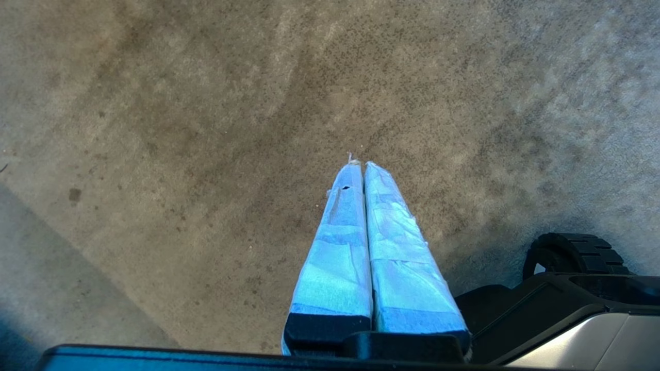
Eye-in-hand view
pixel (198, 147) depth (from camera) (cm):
50.9
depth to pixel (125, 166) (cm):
51.7
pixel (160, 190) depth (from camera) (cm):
52.3
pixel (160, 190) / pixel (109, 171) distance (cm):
8.4
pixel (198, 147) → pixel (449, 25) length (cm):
41.0
